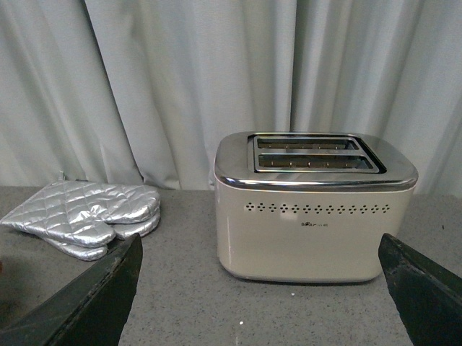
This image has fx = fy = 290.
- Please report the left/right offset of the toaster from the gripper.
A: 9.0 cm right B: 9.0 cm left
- A
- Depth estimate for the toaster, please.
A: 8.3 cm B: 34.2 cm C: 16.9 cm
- B
